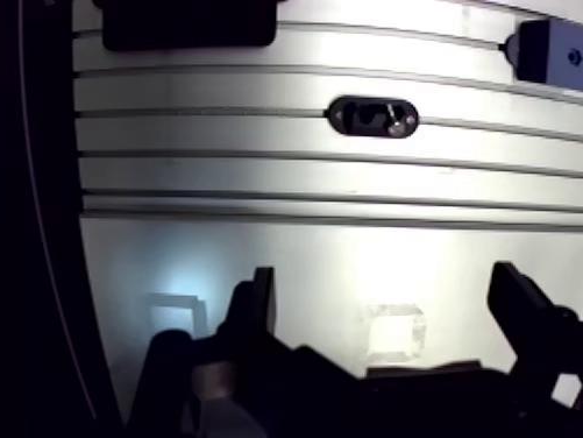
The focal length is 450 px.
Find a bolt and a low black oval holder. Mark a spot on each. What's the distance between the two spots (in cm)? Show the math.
Bolt: at (407, 119), depth ≈ 48.9 cm
Low black oval holder: at (374, 115), depth ≈ 48.2 cm
Gap across the image ≈ 4.0 cm
Depth gap = 48.9 − 48.2 = 0.7 cm
Distance = √(gap across the image² + depth gap²) = √(4.0² + 0.7²) = 4.1 cm
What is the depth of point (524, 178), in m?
0.53
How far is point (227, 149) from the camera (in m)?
0.51
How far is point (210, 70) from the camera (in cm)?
47.9
